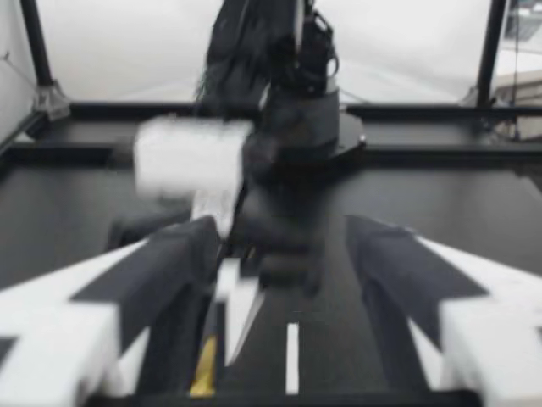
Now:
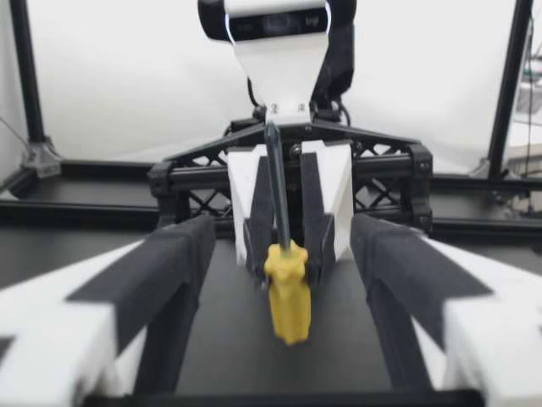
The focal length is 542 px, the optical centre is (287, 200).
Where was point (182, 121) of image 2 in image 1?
[182, 60]
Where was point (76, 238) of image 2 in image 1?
[93, 175]
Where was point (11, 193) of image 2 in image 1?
[27, 135]
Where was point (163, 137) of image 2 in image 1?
[164, 77]
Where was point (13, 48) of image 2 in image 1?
out of view
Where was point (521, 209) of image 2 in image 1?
[507, 134]
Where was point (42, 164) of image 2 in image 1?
[52, 106]
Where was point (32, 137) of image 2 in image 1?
[41, 81]
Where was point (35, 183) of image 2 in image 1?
[47, 125]
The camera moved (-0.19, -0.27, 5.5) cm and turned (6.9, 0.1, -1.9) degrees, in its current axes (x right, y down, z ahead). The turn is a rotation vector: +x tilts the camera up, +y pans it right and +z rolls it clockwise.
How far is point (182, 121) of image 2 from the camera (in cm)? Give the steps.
In image 1: (182, 60)
Lens distortion: small
Corrected for the turn = (182, 60) rotated by (-6.9, -0.1, 1.9) degrees = (187, 124)
Shift in x = 187 - 182 = 5 px, too small to triangulate
Estimated depth ≈ 97.1 cm
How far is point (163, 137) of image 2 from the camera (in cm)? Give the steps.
In image 1: (164, 77)
Lens distortion: small
Corrected for the turn = (164, 77) rotated by (-6.9, -0.1, 1.9) degrees = (168, 140)
Shift in x = 168 - 163 = 5 px, too small to triangulate
Estimated depth ≈ 97.0 cm
